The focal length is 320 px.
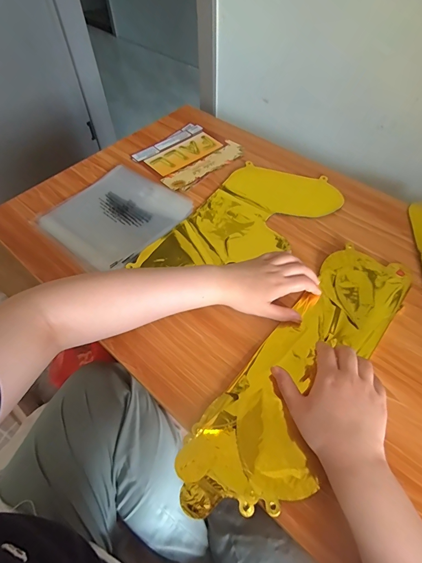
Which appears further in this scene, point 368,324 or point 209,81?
point 209,81

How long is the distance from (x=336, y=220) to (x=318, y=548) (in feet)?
1.554

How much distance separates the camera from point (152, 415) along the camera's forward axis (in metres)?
0.565

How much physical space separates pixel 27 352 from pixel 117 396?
23.9cm

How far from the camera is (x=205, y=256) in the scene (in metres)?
0.544

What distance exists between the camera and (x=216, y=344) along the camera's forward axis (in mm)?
452

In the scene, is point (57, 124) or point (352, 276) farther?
point (57, 124)

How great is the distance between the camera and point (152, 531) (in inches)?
20.12

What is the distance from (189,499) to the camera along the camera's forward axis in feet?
1.148

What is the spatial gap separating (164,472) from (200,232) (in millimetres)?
405

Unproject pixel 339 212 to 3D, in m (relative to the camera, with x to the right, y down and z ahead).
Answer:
(0.237, -0.128, 0.594)

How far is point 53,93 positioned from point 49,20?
0.290 meters

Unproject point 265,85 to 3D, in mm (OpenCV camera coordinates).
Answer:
(166, -597, 983)

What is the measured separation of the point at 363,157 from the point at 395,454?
0.713m

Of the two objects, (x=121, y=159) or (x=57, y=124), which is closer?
(x=121, y=159)

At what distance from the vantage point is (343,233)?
0.566 m

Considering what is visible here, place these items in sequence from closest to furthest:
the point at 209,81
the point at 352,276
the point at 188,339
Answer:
the point at 188,339, the point at 352,276, the point at 209,81

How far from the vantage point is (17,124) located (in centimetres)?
153.7

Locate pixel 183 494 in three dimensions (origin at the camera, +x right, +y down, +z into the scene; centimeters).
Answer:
(-3.0, 23.3, 35.3)

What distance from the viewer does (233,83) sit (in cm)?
98.3

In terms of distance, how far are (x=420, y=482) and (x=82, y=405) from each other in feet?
1.535

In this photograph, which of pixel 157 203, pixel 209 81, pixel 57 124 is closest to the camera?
pixel 157 203

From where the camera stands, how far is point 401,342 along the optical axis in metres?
0.442
